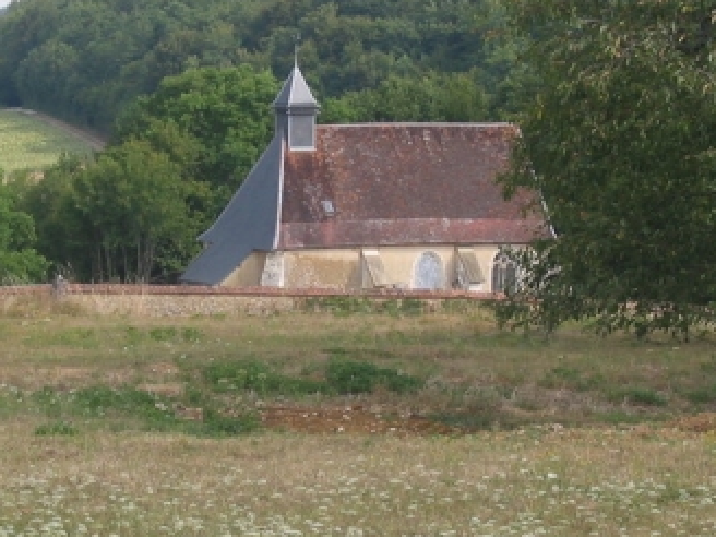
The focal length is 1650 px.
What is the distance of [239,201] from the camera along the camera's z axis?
70.8 metres

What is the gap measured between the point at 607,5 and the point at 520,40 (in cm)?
282

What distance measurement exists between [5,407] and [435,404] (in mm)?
6349

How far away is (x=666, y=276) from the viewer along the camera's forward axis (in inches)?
862

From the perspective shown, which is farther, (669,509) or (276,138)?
(276,138)

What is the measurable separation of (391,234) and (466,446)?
154 feet

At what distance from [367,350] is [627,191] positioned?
10448 mm

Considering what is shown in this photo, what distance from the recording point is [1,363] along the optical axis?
90.3 feet

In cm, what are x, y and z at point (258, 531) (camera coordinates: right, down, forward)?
(-81, 216, 1346)

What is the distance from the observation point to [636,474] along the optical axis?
1636 cm

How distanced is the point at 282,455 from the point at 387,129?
51021 mm

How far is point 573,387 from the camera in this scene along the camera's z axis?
2673 centimetres

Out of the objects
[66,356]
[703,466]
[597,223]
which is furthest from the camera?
[66,356]

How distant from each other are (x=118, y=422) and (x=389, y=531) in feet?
27.6

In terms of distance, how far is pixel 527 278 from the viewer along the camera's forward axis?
2388 centimetres

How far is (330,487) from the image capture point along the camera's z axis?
15.8 m

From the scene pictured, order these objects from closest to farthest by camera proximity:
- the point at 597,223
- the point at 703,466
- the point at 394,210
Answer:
the point at 703,466, the point at 597,223, the point at 394,210

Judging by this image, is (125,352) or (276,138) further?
(276,138)

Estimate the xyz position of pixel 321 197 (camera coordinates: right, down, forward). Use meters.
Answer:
(-1.46, -2.85, 66.50)

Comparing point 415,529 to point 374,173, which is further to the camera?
point 374,173

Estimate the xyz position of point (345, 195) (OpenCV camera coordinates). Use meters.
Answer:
(-0.50, -2.95, 66.82)

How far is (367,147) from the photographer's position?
6811cm

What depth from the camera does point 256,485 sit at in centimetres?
1582
